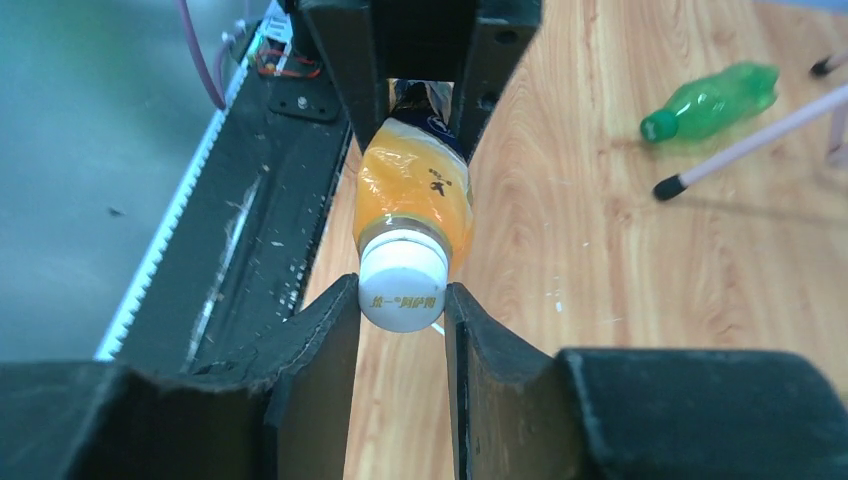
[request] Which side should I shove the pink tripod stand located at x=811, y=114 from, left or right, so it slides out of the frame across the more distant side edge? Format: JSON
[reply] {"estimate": "right"}
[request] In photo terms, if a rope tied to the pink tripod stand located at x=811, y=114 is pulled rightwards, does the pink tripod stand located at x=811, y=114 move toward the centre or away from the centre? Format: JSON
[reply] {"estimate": "away from the centre"}
